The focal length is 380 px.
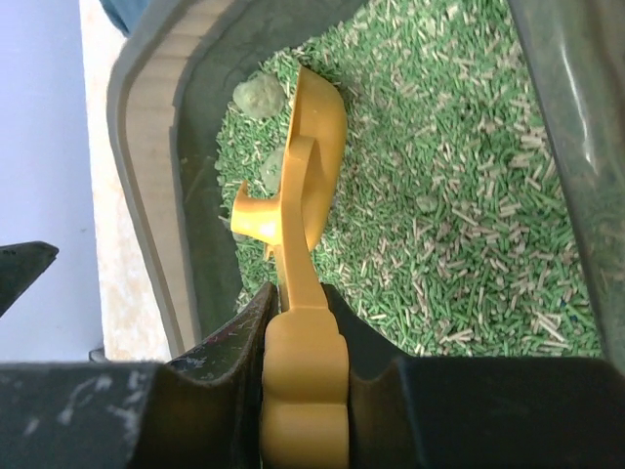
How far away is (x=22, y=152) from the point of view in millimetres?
548

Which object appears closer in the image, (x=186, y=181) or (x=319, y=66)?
(x=319, y=66)

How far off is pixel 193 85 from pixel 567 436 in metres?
0.251

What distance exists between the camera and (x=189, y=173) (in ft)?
0.849

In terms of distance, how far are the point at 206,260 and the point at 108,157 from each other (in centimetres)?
34.2

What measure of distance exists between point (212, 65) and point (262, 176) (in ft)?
0.244

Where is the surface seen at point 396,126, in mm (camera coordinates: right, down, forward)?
(44, -58, 199)

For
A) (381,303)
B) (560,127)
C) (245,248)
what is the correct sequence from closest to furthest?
(560,127) → (381,303) → (245,248)

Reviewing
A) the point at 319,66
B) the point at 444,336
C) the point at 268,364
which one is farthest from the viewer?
the point at 319,66

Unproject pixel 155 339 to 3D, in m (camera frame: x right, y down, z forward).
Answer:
(-0.193, 0.125, 0.468)

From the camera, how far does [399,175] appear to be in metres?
0.193

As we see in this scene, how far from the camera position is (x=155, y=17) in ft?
0.529

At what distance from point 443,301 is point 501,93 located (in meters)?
0.093

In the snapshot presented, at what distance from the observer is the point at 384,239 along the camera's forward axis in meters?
0.194

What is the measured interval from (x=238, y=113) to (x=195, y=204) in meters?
0.069

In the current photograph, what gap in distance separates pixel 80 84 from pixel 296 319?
66.7 cm

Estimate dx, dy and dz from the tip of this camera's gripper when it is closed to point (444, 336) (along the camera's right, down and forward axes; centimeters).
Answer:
(6.1, 2.3, 1.6)

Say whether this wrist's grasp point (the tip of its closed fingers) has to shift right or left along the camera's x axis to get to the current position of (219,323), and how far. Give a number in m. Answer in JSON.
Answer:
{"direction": "left", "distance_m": 0.021}

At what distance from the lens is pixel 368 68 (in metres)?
0.211

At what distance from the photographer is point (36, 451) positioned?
0.098 feet

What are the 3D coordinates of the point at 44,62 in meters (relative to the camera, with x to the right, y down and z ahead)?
(-0.394, -0.258, 0.556)

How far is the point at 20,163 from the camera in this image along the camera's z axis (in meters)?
0.546

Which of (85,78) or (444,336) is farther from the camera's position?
(85,78)

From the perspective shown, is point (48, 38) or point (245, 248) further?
point (48, 38)

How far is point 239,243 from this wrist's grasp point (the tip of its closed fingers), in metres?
0.141

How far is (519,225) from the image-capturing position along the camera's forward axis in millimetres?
152

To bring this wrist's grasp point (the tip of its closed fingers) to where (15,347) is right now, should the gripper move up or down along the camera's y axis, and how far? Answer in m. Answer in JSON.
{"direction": "down", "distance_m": 0.144}
